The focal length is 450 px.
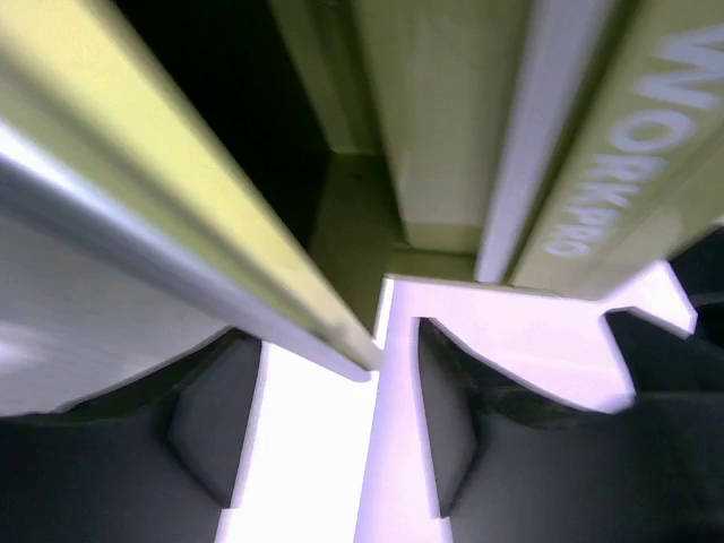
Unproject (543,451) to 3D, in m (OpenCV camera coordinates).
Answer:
(0.020, 0.019, 0.046)

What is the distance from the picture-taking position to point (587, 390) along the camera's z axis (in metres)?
0.751

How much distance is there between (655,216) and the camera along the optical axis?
15.4cm

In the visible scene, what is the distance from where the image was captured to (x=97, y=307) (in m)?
0.150

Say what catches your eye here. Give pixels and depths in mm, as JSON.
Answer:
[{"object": "WORKPRO lettering", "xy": [634, 147], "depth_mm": 119}]

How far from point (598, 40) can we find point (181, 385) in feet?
0.358

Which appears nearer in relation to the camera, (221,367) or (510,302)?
(221,367)

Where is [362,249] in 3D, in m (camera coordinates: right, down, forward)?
(0.006, -0.016, 0.277)

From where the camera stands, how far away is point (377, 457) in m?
0.766

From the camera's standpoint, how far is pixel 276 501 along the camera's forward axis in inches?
13.34

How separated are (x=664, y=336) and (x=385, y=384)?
2.140 ft

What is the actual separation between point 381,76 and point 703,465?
12.5 centimetres

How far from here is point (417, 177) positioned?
0.187m

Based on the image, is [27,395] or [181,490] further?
[27,395]

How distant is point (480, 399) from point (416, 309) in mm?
780

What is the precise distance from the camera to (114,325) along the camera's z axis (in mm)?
158

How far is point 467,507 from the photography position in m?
0.076

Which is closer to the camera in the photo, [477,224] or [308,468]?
[477,224]
